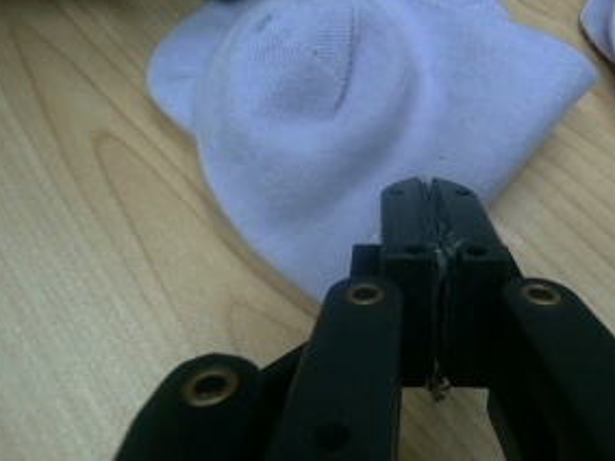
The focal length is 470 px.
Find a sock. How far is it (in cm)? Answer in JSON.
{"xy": [370, 83], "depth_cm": 11.2}
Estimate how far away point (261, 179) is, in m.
0.106
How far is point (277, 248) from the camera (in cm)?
10.9
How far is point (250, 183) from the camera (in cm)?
10.7
